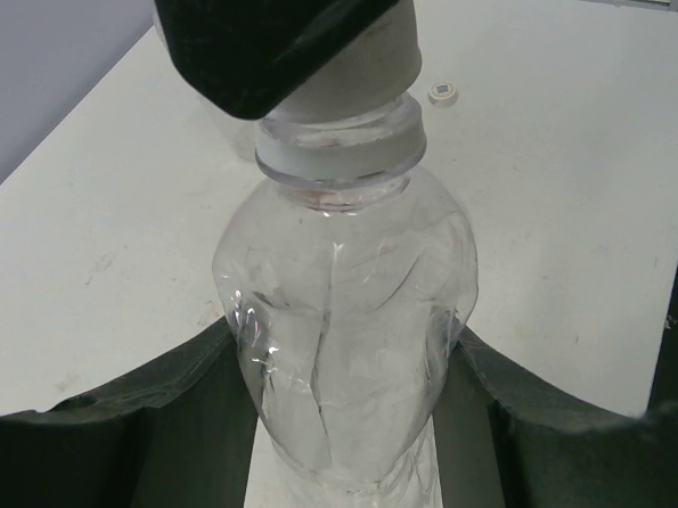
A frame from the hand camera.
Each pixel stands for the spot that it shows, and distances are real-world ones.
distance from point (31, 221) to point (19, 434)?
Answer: Straight line: 600 millimeters.
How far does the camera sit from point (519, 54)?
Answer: 540 millimeters, roughly.
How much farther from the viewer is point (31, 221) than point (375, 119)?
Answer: It's 479 millimeters deeper.
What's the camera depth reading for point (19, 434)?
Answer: Estimated at 46 millimeters.
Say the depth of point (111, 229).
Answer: It's 528 millimeters away.
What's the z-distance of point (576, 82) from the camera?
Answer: Point (576, 82) sits about 502 millimeters away.
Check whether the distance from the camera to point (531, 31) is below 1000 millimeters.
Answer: yep
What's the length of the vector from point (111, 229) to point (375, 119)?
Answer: The distance is about 511 millimeters.
